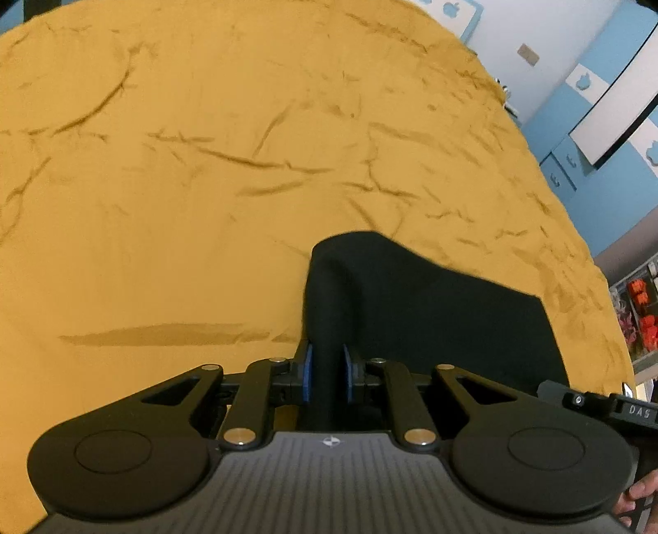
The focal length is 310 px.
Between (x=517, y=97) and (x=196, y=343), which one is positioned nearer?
(x=196, y=343)

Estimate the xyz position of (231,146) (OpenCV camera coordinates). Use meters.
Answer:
(-0.090, -0.120, 0.259)

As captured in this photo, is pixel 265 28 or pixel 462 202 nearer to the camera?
pixel 462 202

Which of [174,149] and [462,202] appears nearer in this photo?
[174,149]

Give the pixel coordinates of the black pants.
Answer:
(411, 303)

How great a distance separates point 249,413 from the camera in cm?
7.0

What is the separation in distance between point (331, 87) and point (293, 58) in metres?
0.103

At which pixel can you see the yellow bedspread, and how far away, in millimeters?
(205, 164), 236 millimeters

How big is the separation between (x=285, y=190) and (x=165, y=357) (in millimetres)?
167

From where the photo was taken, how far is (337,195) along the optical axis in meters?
0.275

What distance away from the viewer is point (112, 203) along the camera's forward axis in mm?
185

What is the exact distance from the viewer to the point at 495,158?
48.1cm

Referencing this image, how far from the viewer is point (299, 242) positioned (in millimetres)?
228

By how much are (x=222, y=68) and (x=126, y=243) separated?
0.304 m

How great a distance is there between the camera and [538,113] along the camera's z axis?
4.848 feet

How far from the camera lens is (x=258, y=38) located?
428 mm

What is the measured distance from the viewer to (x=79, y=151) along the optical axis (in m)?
0.191

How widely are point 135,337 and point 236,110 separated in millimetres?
259

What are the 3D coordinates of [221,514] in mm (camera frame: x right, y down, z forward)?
(-19, 42, 39)
